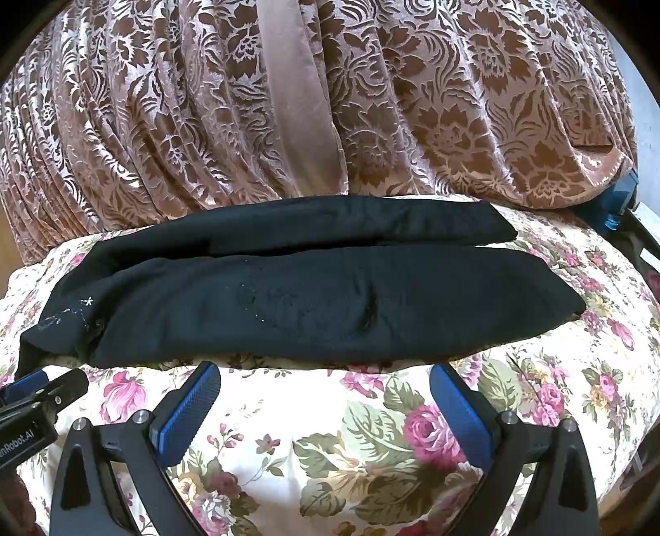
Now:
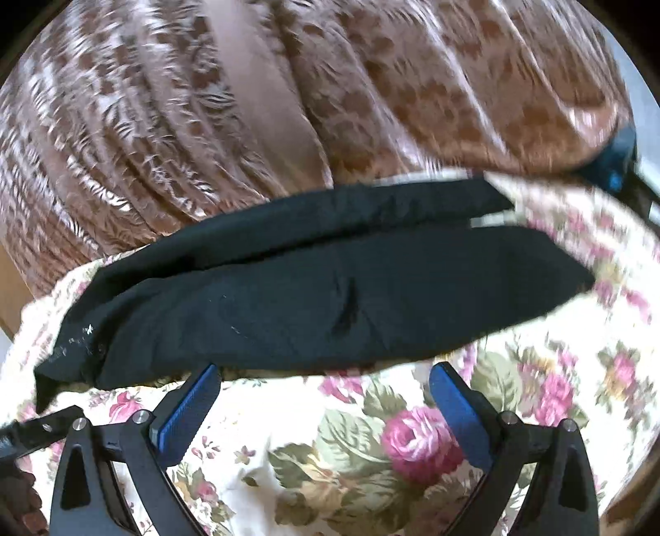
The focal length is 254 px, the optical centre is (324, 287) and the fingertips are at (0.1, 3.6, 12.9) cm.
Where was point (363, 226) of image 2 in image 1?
[379, 235]
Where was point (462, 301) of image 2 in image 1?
[470, 313]
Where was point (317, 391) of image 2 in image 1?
[339, 384]
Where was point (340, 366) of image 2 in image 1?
[360, 362]
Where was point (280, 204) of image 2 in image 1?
[297, 203]
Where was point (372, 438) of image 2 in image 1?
[396, 430]
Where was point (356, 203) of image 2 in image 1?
[371, 213]
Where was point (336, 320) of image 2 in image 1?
[356, 319]
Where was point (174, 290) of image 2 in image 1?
[184, 273]
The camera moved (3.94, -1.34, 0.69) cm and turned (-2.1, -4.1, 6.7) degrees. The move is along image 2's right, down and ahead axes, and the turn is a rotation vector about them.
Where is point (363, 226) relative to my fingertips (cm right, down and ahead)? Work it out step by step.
Same point in image 1: (379, 235)
Lens distortion: small
With the camera's turn undone = (379, 235) rotated by (2.1, 4.1, -6.7) degrees = (392, 217)
Shift in x = 392 - 363 = 29 px
Pixels from centre = 392 - 324 = 68 px
Depth = (focal length * move right - pixels from centre * move ahead) / shift = (254 * 3.94 - 68 * 0.69) / 29 = (1000.76 - 46.92) / 29 = 953.84 / 29 = 32.9 cm
Right of the camera ≈ 5.1 cm
Down from the camera ≈ -8.1 cm
Offset = (right, down, depth) - fingertips = (5.1, -8.1, 32.9) - (0.1, 3.6, 12.9) = (5.0, -11.7, 20.0) cm
Would closing now pinch that exact spot? no
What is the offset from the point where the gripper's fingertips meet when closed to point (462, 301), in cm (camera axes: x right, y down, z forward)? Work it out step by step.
Same point in image 1: (470, 313)
Lens distortion: too large to triangulate
Depth ≈ 21.3 cm
Right of the camera ≈ 12.9 cm
Down from the camera ≈ 1.3 cm
Offset = (right, down, depth) - fingertips = (12.9, 1.3, 21.3) - (0.1, 3.6, 12.9) = (12.8, -2.3, 8.4) cm
Would closing now pinch that exact spot? no
